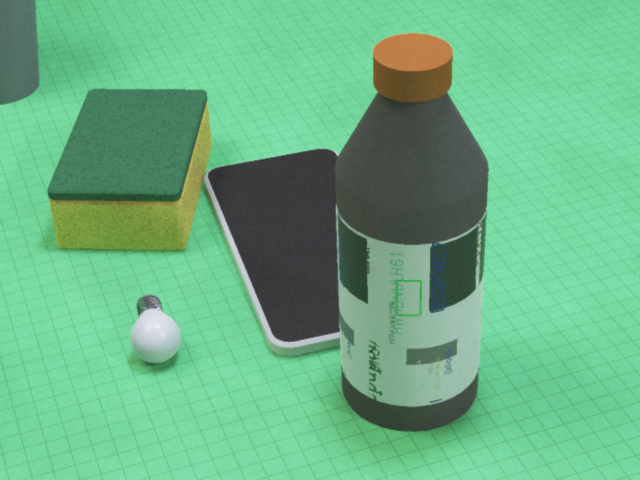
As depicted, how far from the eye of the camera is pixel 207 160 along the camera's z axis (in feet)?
2.454

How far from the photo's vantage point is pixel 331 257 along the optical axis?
0.663 meters

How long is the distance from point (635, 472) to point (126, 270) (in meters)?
0.271

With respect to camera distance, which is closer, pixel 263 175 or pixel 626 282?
pixel 626 282

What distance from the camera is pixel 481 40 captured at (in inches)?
33.82

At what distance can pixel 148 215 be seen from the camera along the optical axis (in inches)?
26.42

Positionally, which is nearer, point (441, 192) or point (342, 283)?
point (441, 192)

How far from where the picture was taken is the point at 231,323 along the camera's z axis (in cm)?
63.7

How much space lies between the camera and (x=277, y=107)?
799mm

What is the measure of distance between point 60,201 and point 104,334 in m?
0.080

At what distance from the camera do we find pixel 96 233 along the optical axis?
680 millimetres

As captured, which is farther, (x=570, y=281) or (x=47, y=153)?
(x=47, y=153)

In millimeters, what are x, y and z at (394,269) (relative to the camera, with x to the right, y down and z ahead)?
(29, 12, 523)

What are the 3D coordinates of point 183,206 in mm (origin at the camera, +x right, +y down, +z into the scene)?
(-69, -17, 675)

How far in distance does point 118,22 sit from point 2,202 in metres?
0.215

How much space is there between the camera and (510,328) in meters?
0.627

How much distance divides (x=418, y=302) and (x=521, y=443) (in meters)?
0.084
